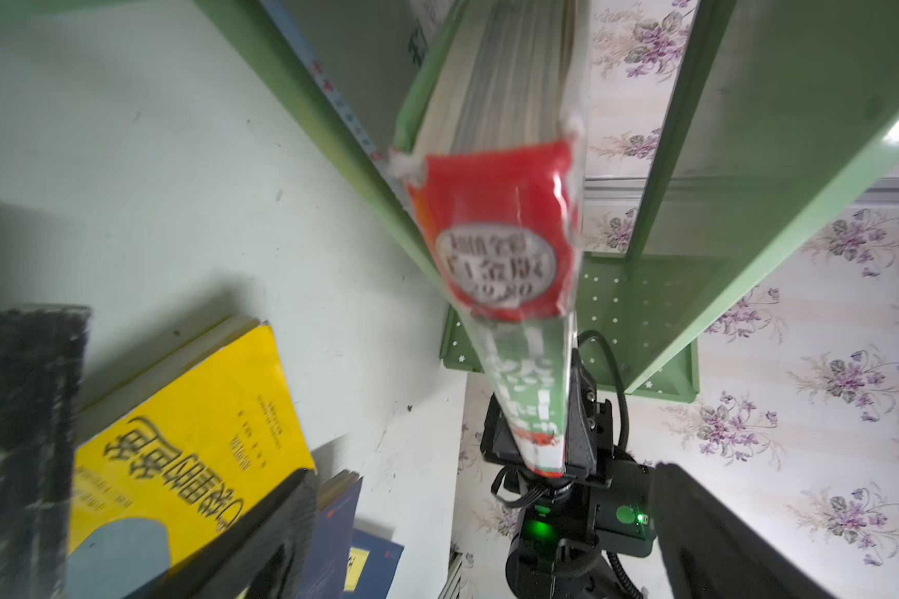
In the pointing direction, the distance still to close between the jaws and the yellow label located at (357, 554) is 0.127m.
The gripper is lined up with the navy book located at (323, 574) once it moves 0.130m left and 0.228m down.
Only counting the approach direction, the navy book located at (323, 574) is forward of the fingertip plane by 0.086m.
Taken left-right from the claw, the yellow label located at (357, 554) is located 0.126m left.
For the arm to point straight at the yellow label located at (357, 554), its up/down shift in the gripper's own frame is 0.281m down.
